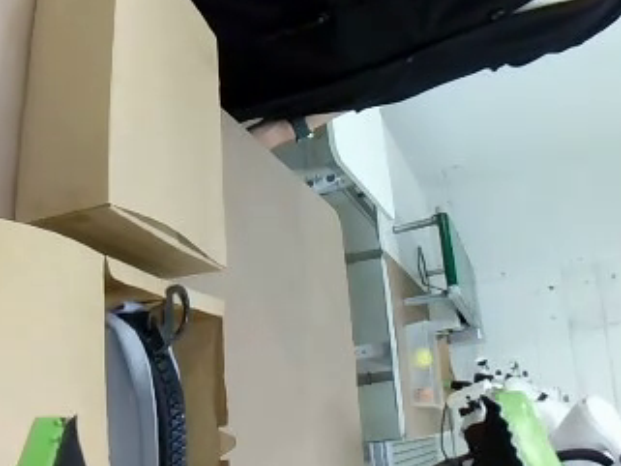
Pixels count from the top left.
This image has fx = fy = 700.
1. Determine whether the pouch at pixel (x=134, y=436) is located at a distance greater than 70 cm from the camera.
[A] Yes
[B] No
[B] No
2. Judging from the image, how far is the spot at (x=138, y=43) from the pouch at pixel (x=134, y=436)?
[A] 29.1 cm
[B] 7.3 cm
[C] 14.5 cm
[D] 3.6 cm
[A] 29.1 cm
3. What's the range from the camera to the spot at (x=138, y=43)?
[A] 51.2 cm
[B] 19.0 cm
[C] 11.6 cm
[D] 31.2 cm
[A] 51.2 cm
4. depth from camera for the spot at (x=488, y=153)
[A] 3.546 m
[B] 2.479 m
[A] 3.546 m
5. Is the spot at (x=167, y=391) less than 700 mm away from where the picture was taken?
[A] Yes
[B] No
[A] Yes
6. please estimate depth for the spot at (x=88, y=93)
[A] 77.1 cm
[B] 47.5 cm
[B] 47.5 cm
